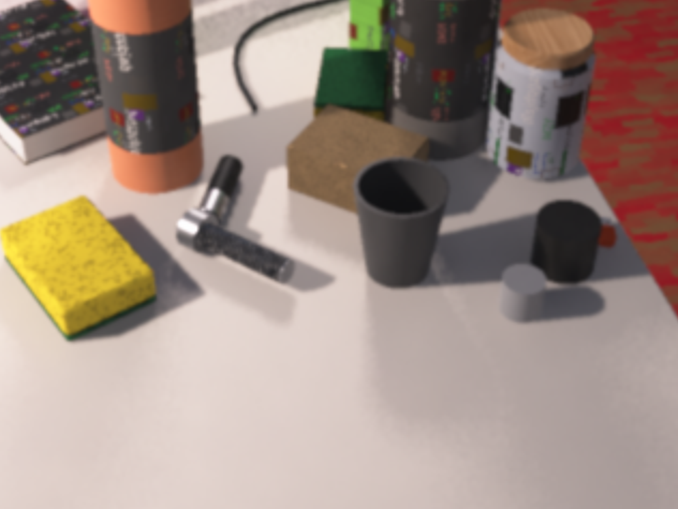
Less than 400 mm from the camera: is that where the jar at 541,93 is?
(A) Yes (B) No
B
Point 621,95 or the sponge at 352,80, which one's closer?
(A) the sponge at 352,80 (B) point 621,95
A
Depth reading at the battery at 222,185?
(A) 256 mm (B) 918 mm (C) 485 mm (D) 135 mm
B
Work out how far the sponge at 352,80 is from the battery at 222,185.
(A) 164 mm (B) 94 mm
A
Which is at a greater distance from the camera, point 365,99 or the cap at 522,293?
(A) point 365,99 (B) the cap at 522,293
A
